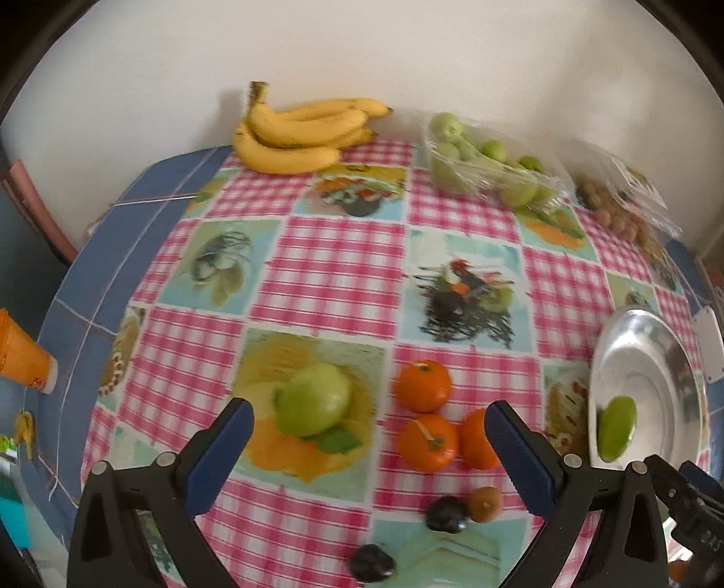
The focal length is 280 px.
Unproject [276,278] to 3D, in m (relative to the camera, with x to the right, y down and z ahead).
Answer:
(-0.080, -0.036, 0.236)

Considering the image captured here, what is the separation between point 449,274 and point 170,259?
29.8 centimetres

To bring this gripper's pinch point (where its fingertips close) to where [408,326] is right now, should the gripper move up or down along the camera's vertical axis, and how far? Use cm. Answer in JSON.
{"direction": "up", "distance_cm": 2.9}

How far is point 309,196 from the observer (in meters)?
0.285

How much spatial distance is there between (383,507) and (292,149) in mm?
379

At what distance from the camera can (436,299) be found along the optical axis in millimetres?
205

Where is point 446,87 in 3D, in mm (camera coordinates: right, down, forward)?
(109, -317, 273)

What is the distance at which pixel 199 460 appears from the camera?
0.063m

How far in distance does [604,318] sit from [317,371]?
0.920ft

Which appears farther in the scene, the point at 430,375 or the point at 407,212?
the point at 407,212

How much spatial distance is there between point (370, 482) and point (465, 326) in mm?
136

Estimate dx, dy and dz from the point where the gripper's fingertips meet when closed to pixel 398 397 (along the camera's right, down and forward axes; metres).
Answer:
(0.020, 0.015, 0.039)

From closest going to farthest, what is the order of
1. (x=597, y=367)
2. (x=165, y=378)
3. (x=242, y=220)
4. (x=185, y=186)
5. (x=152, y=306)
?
(x=597, y=367) → (x=165, y=378) → (x=152, y=306) → (x=242, y=220) → (x=185, y=186)

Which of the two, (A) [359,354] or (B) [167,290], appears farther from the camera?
(B) [167,290]

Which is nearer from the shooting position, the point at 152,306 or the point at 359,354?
the point at 359,354

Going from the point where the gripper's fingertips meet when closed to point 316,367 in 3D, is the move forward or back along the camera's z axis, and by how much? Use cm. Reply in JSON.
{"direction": "forward", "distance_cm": 3.4}

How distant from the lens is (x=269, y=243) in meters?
0.254

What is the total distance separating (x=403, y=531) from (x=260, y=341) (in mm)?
174

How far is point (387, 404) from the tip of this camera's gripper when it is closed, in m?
0.061

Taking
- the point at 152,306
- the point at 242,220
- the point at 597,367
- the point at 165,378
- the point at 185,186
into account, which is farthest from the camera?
the point at 185,186

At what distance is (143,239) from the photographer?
0.911 feet

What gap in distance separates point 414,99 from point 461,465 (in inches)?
16.92

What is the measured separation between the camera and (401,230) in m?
0.257

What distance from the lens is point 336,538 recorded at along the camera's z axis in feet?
0.456

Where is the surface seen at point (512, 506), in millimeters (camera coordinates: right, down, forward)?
(103, 133, 143)

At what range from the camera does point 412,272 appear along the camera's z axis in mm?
235

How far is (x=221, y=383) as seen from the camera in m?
0.191
